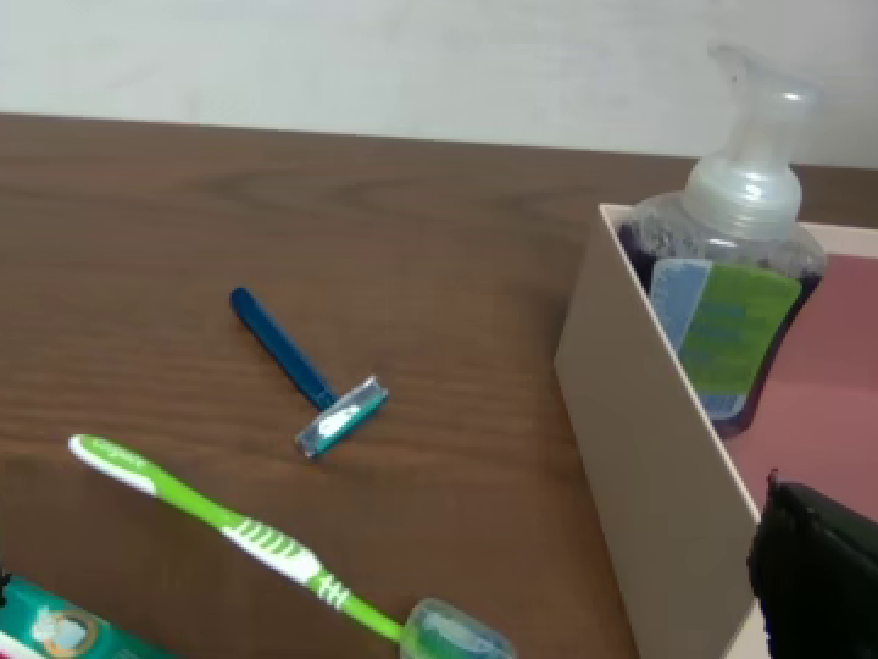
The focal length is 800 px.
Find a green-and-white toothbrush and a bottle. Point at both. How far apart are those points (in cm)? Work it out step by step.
Green-and-white toothbrush: at (457, 652), depth ≈ 23.9 cm
Bottle: at (728, 259), depth ≈ 30.5 cm
Difference in the image plane ≈ 16.3 cm
Depth difference = 30.5 - 23.9 = 6.6 cm
Distance = sqrt(difference in the image plane^2 + depth difference^2) = sqrt(16.3^2 + 6.6^2) = 17.6 cm
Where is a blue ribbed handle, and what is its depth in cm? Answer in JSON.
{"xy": [254, 318], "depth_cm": 39.0}
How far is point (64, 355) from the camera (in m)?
0.37
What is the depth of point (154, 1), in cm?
55.7
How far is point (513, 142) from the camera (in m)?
0.63
